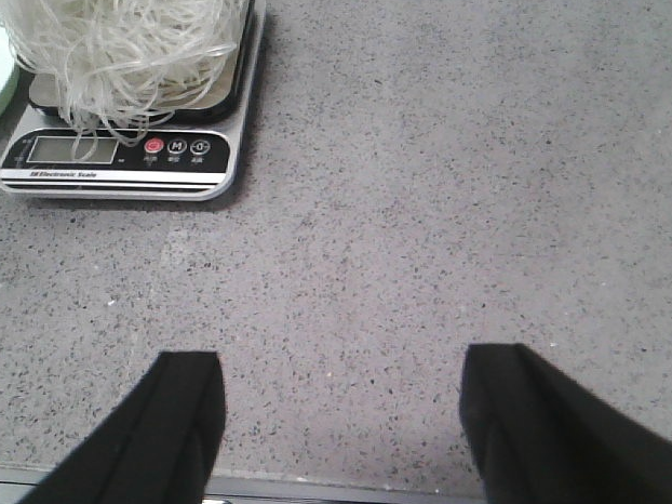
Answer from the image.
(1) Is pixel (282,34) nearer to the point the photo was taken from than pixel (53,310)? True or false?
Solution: False.
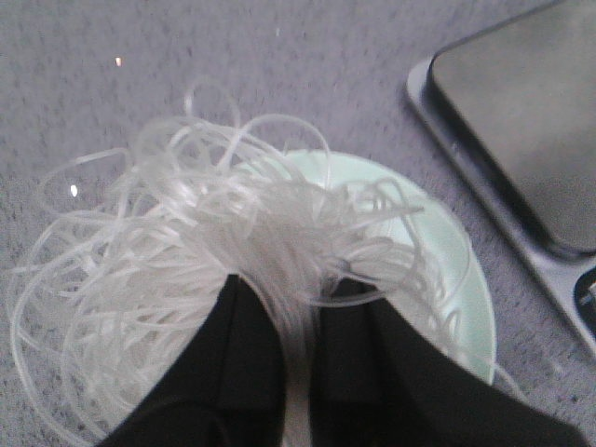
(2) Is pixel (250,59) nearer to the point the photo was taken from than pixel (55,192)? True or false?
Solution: False.
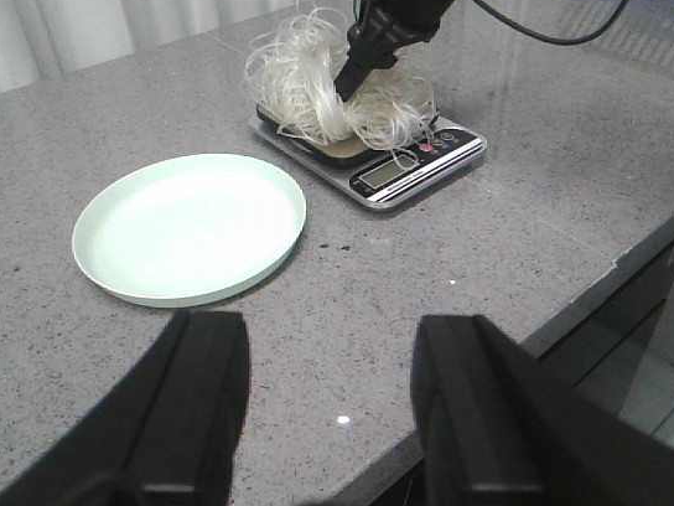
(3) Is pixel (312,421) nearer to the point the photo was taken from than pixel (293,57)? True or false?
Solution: True.
